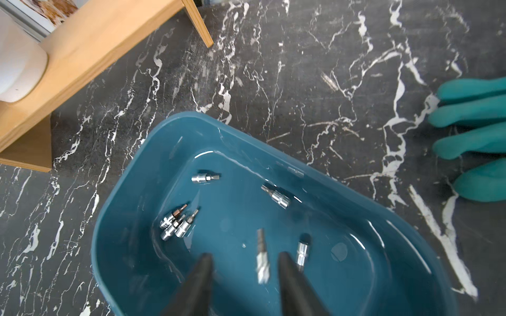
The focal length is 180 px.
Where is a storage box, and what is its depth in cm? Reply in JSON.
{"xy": [129, 219], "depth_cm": 19.0}
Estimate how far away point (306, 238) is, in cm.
17.0
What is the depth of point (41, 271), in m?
0.262
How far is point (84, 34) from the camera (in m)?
0.272
